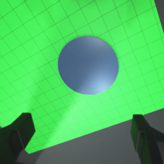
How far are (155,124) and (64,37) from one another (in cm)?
23.4

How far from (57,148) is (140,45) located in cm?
28.7

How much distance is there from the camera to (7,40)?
22.3cm

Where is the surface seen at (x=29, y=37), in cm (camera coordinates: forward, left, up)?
(21.5, 8.0, 6.9)

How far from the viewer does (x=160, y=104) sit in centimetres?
22.5

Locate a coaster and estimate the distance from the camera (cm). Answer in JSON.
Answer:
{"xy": [88, 65], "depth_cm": 21.3}

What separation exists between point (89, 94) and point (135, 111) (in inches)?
3.69

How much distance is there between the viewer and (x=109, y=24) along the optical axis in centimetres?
18.6

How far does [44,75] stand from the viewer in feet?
0.785

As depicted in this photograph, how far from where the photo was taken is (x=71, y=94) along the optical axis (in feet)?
0.809

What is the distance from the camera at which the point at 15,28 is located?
0.698 feet

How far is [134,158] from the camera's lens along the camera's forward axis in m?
0.294

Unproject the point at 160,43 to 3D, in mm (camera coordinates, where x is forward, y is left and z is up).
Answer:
(184, -118, 57)

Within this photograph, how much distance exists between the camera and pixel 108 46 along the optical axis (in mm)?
196

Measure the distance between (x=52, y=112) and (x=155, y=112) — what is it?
0.657 ft
